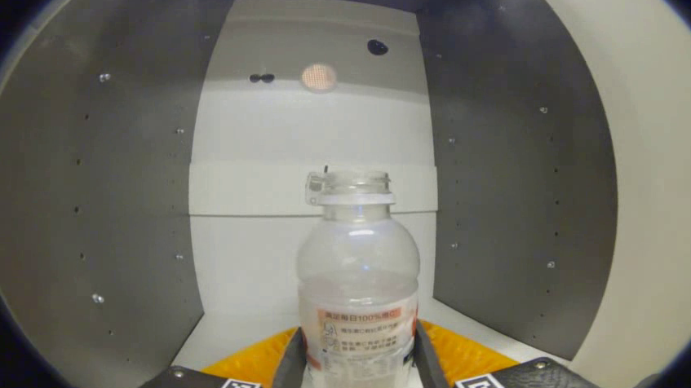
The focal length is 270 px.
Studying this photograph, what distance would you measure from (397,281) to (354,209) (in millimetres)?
42

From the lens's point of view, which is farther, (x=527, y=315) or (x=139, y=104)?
(x=527, y=315)

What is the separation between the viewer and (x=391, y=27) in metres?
0.395

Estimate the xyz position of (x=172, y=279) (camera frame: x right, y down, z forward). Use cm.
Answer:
(-19.3, 10.9, 23.0)

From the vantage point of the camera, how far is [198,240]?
0.303 metres

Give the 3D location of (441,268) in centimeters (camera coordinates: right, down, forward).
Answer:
(14.7, 13.1, 36.7)

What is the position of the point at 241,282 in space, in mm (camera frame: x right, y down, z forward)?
(-141, 138, 317)

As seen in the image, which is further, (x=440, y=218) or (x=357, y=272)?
(x=440, y=218)

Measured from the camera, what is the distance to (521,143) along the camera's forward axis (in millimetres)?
218

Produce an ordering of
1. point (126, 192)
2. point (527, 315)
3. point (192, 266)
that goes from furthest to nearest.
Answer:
point (192, 266) → point (527, 315) → point (126, 192)

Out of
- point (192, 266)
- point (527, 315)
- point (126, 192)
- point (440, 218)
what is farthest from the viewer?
point (440, 218)

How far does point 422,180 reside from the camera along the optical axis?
15.08 inches

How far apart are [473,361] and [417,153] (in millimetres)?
345

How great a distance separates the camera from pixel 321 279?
0.108 m

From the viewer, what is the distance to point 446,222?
1.178 ft

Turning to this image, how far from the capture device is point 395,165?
14.84 inches

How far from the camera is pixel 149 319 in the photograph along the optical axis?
0.159m

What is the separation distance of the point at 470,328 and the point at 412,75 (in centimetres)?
45.0

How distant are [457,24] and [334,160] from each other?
0.302m

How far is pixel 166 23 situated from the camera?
0.157m

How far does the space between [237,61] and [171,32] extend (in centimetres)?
15.7

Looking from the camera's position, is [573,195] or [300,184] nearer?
[573,195]

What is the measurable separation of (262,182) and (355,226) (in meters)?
0.247
